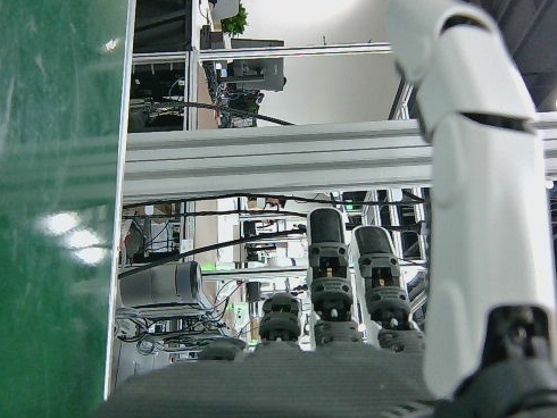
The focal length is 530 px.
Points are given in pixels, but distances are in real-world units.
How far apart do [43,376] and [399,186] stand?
0.374m

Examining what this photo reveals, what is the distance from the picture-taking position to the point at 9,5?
0.199 meters

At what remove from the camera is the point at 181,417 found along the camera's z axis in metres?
0.086

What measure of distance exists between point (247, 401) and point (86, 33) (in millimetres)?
252

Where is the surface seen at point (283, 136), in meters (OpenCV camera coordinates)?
(0.005, -0.070, 0.513)

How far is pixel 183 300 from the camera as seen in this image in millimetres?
943

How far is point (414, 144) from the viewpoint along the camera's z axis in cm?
50.8

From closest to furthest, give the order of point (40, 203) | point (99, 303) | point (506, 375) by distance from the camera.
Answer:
point (506, 375) < point (40, 203) < point (99, 303)

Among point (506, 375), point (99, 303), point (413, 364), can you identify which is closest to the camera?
point (506, 375)

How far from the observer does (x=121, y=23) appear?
1.174ft

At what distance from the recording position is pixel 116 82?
340 mm

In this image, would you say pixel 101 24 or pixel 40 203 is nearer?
pixel 40 203

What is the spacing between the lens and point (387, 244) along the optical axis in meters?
0.250

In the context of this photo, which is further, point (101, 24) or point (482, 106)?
point (101, 24)

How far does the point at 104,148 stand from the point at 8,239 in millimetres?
122

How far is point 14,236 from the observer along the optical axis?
197 mm

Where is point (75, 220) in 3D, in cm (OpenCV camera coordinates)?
(-9.9, 0.6, 25.8)

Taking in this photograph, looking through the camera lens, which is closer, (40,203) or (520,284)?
(520,284)

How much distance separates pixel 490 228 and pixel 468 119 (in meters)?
0.019

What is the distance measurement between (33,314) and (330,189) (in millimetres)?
343

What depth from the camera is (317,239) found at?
23.8 centimetres

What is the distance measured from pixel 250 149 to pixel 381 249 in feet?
0.938

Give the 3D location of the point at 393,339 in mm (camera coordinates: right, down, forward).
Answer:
(45, 51, 205)
